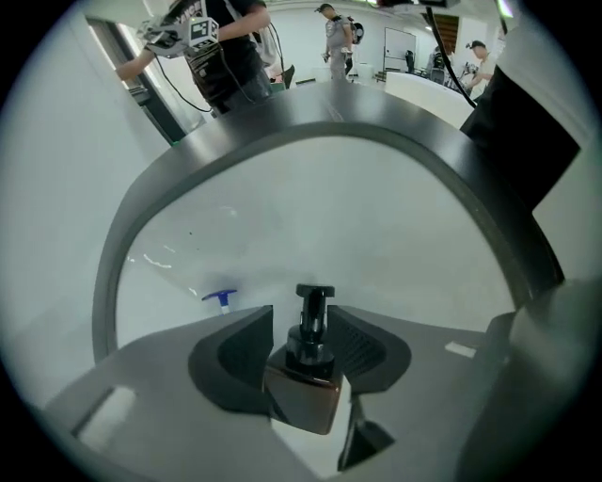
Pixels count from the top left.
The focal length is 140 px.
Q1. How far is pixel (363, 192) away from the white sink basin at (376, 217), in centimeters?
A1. It's about 3.0 centimeters.

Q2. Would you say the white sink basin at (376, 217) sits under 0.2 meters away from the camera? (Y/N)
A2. Y.

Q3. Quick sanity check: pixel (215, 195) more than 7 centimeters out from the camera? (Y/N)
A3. Y.

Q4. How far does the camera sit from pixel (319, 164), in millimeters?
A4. About 108 millimeters.

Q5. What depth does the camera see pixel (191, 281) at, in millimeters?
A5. About 147 millimeters.

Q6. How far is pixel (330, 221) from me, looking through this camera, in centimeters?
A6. It's 13.9 centimeters away.

